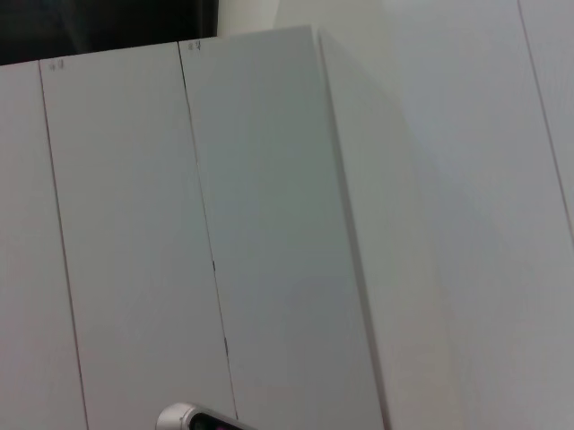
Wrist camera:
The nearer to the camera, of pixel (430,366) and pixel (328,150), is pixel (430,366).
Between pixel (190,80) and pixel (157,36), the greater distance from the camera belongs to pixel (157,36).
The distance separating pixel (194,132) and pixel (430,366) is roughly 2.8 ft.
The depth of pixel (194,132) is 4.8 ft.
